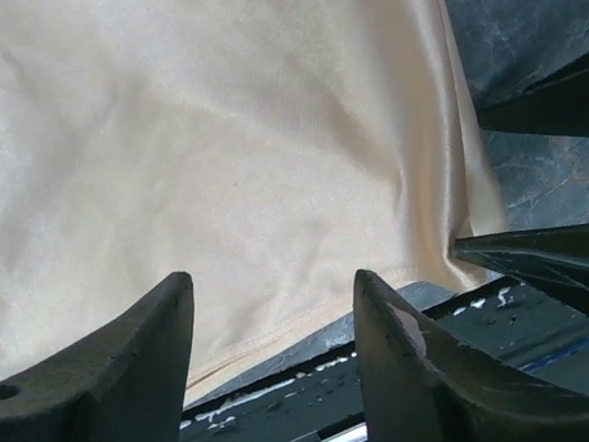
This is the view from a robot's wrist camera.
Query: how much distance between gripper fingers and the cloth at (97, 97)
I need it in centimetres.
Result: about 11.9 cm
